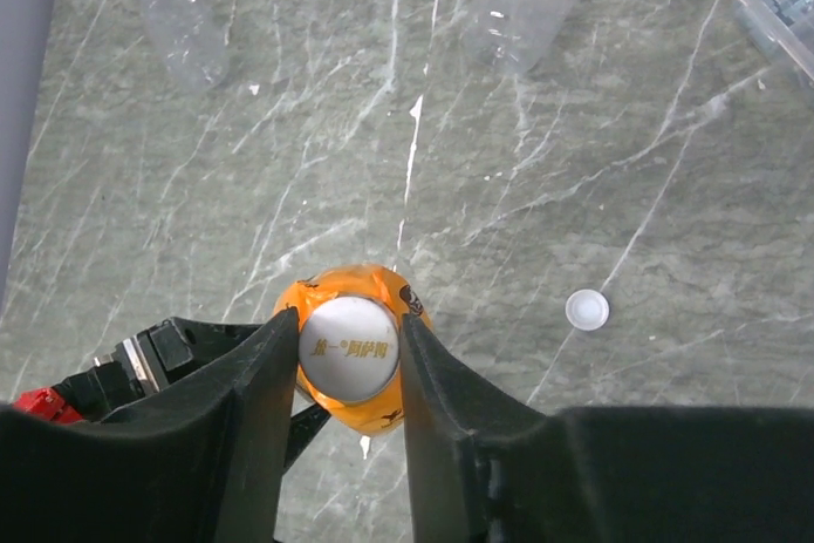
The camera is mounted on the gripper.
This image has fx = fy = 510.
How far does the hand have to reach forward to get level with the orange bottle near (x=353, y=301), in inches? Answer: 0.2 in
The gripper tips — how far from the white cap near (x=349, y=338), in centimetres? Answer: 0.4 cm
